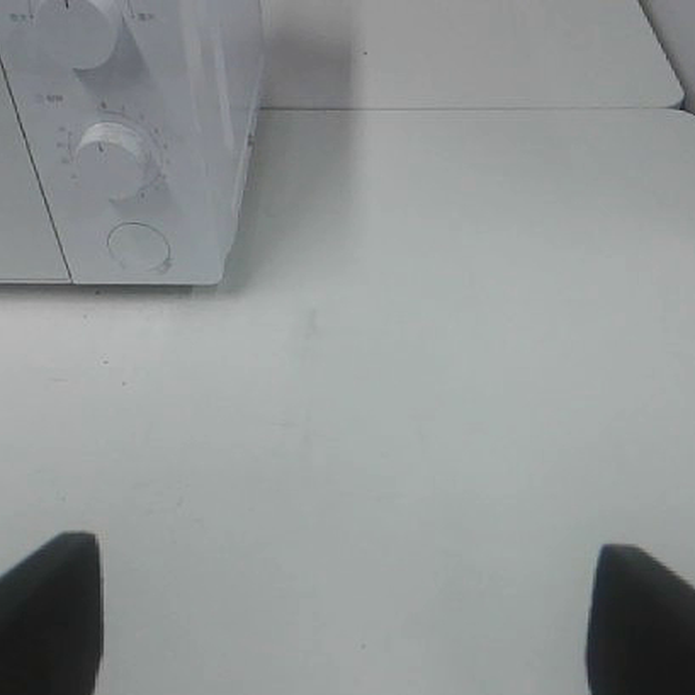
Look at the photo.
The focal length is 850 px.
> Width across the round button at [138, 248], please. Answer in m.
0.03
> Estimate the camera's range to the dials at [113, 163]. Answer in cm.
44
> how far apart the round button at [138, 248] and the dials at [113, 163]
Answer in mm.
68
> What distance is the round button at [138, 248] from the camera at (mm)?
495
